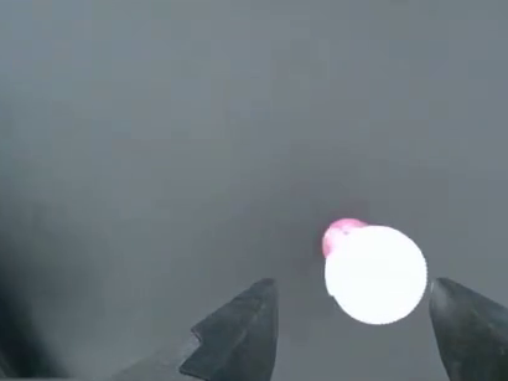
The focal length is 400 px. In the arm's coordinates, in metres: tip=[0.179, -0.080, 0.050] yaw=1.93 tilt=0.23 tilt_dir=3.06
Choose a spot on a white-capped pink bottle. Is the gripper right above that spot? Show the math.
White-capped pink bottle: pixel (374, 273)
Spot straight below the gripper: (350, 297)
Gap right in the picture ≈ 0.003 m
Gap up in the picture ≈ 0.010 m
Picture right, in the arm's axes = (cos(yaw), sin(yaw)) = (cos(1.93), sin(1.93)) = (-0.352, 0.936)
Picture up, in the arm's axes = (-sin(yaw), cos(yaw)) = (-0.936, -0.352)
Move = gap right · picture right + gap up · picture up = 0.003 · (-0.352, 0.936) + 0.010 · (-0.936, -0.352) = (-0.010, -0.001) m
Goal = tip + move = (0.179, -0.080) + (-0.010, -0.001) = (0.169, -0.081) m
Distance to move = √((-0.010)² + (-0.001)²) = 0.010 m
Lined up (within 0.02 m)? 0.010 < 0.02, so yes
